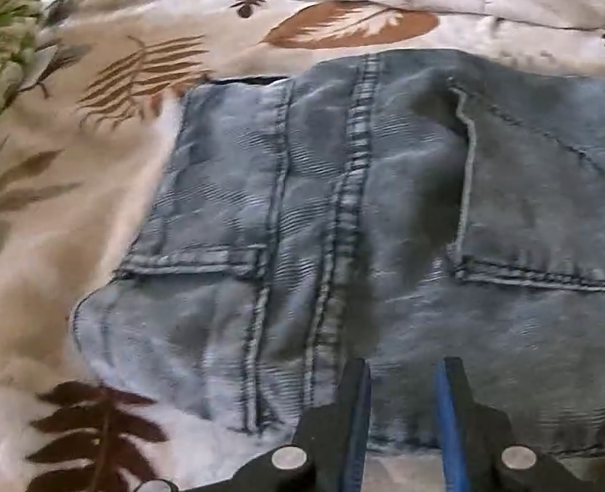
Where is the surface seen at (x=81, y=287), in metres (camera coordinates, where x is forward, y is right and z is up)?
(0.199, -0.109, -0.019)

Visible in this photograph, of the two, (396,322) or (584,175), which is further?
(584,175)

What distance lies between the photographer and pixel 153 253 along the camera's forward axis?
175mm

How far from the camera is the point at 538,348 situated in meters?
0.136

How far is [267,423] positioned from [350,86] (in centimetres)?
15.7

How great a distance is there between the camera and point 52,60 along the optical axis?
362mm

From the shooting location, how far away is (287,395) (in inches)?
5.06

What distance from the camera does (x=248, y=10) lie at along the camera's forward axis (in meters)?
0.393

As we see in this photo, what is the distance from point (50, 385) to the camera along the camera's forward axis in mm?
165

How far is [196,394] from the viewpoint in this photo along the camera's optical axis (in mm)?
134

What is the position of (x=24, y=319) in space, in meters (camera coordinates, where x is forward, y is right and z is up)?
(0.174, -0.129, -0.031)

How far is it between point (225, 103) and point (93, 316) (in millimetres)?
135

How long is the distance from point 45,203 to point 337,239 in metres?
0.187

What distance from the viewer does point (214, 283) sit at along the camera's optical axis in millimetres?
154

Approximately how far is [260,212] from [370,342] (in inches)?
2.62

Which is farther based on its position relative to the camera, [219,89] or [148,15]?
[148,15]
